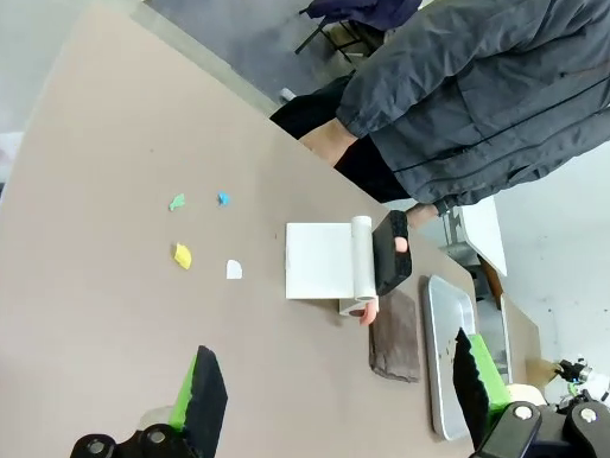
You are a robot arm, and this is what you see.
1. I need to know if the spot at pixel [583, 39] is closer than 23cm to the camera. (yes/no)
no
